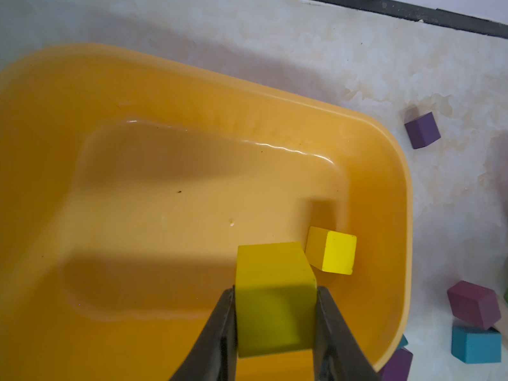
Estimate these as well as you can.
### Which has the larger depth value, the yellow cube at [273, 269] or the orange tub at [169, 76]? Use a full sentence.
Seen from the camera, of the yellow cube at [273, 269] and the orange tub at [169, 76] the further one is the orange tub.

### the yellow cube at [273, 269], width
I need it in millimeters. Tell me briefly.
Width-wise, the yellow cube at [273, 269] comes in at 30 millimeters.

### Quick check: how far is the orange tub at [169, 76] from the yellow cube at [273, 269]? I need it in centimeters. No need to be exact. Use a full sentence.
The Euclidean distance from the orange tub at [169, 76] to the yellow cube at [273, 269] measures 11 centimeters.

